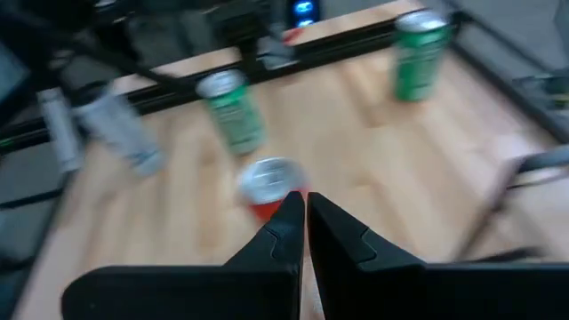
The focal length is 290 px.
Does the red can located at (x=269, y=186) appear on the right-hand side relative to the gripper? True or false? false
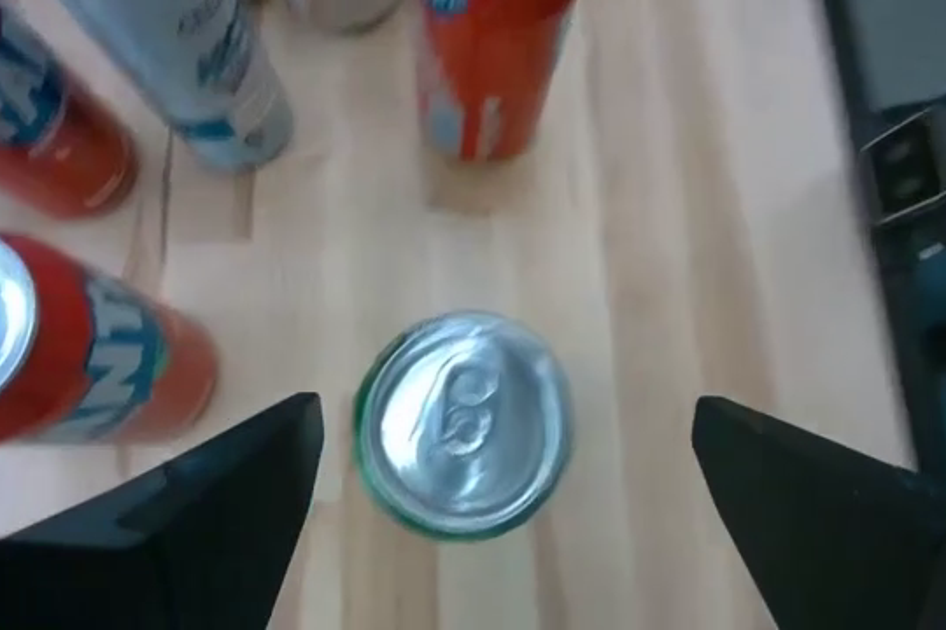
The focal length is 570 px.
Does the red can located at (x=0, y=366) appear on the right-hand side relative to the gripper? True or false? false
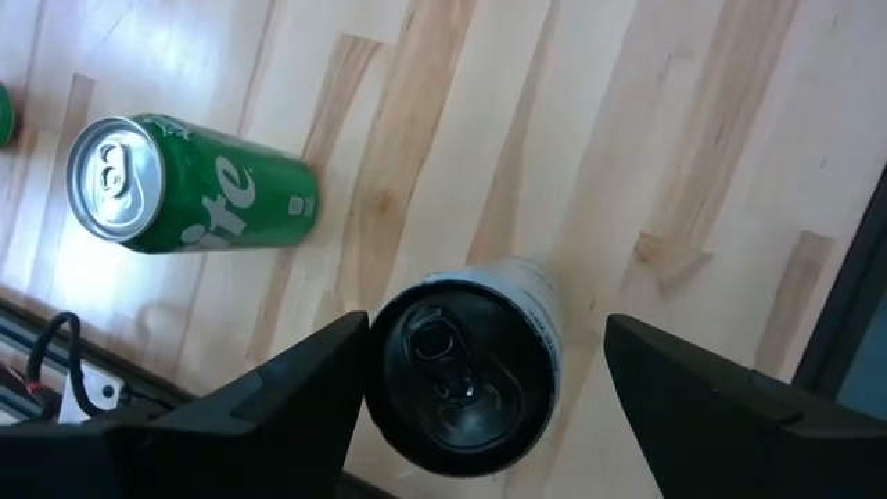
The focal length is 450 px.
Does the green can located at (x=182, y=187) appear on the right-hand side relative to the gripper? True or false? false
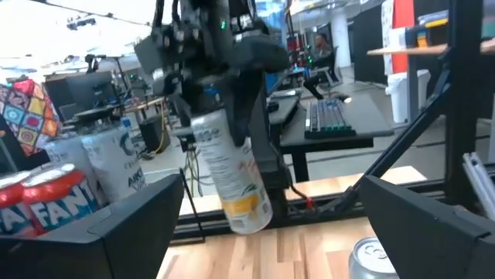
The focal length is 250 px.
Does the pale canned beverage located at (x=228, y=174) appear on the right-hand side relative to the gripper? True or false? false
